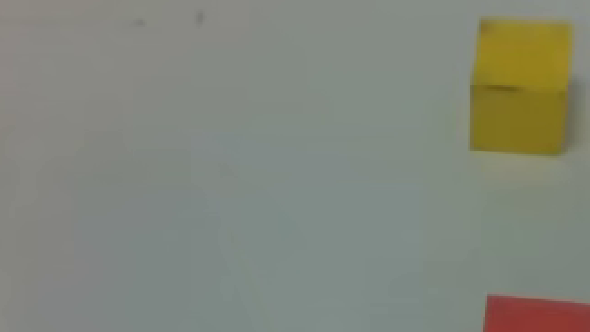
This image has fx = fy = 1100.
length of the yellow cube at pixel (x=521, y=77): 5.5 cm
the yellow cube at pixel (x=521, y=77) grip opening: 3.9 cm
depth reading for the yellow cube at pixel (x=521, y=77): 45.2 cm
